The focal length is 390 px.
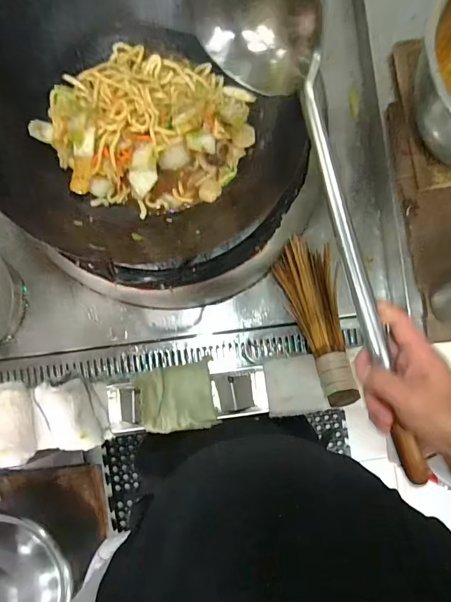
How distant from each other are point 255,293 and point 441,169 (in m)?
0.360

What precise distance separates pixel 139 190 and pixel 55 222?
127mm

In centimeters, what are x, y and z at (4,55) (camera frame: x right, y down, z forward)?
(-28.3, -30.3, 58.5)

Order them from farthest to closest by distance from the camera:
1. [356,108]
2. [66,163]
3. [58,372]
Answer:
[356,108] > [58,372] > [66,163]

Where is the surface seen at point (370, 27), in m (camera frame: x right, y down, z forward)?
(0.246, -0.441, 0.740)

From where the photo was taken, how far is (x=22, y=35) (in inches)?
23.35

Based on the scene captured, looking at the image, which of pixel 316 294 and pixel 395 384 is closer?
pixel 395 384

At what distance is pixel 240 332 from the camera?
27.73 inches

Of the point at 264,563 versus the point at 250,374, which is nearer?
the point at 264,563

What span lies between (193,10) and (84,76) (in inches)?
11.23

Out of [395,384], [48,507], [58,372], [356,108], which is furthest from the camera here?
[48,507]

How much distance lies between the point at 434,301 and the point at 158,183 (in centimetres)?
47.1

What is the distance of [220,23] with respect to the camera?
16.05 inches

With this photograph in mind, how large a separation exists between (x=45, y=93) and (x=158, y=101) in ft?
0.511

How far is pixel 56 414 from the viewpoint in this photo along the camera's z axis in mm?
552

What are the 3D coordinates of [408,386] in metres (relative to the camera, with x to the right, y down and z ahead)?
(0.164, 0.079, 0.332)

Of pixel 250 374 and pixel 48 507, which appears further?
pixel 48 507

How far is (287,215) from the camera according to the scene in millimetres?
650

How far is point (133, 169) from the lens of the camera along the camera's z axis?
60.5 cm

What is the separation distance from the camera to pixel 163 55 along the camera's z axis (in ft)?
2.082

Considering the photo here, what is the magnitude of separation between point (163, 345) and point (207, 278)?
0.153 meters

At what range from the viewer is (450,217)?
2.206 feet

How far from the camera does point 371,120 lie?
30.23 inches
